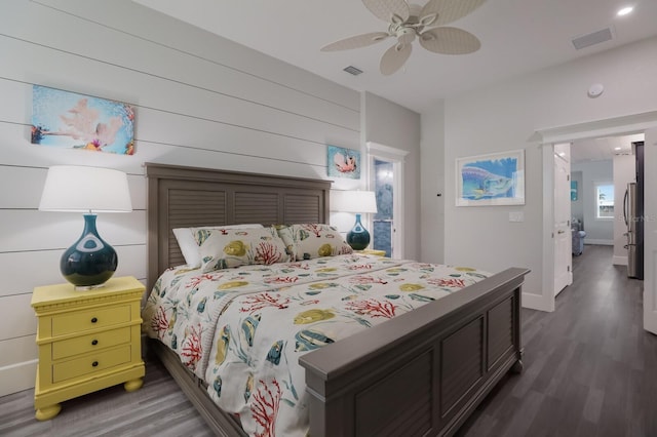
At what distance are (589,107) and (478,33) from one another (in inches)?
61.6

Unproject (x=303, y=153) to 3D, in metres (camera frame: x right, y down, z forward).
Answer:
(-0.29, -0.75, 3.62)

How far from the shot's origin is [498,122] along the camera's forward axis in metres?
3.99

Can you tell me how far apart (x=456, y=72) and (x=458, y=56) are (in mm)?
362

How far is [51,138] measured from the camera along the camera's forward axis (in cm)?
213

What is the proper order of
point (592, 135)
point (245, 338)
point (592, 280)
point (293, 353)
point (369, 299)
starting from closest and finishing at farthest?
point (293, 353), point (245, 338), point (369, 299), point (592, 135), point (592, 280)

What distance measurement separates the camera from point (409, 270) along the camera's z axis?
2266 mm

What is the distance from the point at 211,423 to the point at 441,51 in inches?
109

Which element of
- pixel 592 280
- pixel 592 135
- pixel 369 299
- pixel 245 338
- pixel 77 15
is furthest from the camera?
pixel 592 280

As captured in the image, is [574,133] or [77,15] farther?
[574,133]

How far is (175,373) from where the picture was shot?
79.7 inches

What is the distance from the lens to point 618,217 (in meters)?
6.54

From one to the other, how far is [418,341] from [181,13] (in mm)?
3048

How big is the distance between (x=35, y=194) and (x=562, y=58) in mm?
4922

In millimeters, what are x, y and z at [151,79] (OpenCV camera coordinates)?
(-1452, -1141, 2562)

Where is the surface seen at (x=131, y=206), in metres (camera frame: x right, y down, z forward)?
(-1.47, -0.09, 2.34)

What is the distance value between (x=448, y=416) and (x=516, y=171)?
3309 millimetres

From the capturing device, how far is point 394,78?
3.88 meters

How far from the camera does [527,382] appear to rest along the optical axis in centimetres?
208

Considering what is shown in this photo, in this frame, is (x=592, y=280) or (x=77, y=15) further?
(x=592, y=280)

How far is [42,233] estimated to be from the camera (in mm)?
2125

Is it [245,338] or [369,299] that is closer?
[245,338]

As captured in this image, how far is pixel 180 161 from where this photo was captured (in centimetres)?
270
